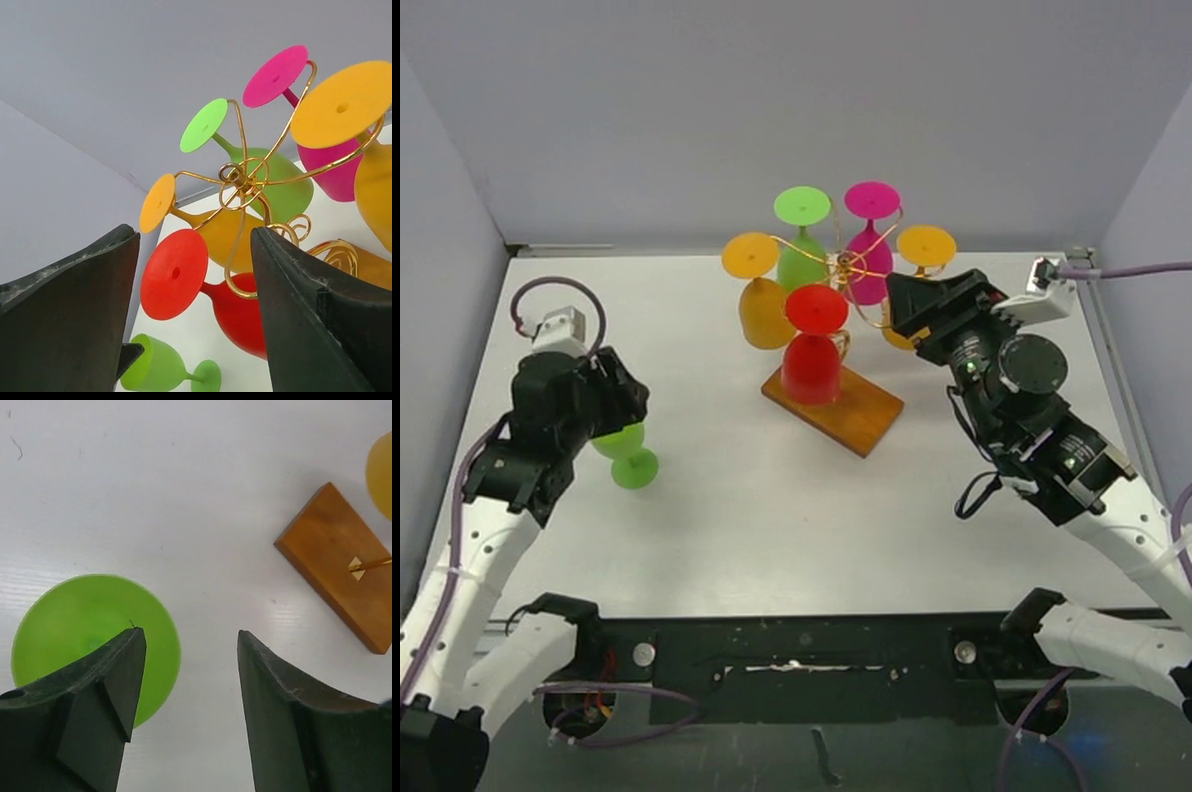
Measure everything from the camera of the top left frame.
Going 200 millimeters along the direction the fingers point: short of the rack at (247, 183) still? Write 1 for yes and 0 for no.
0
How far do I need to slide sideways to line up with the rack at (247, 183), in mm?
right: 45 millimeters
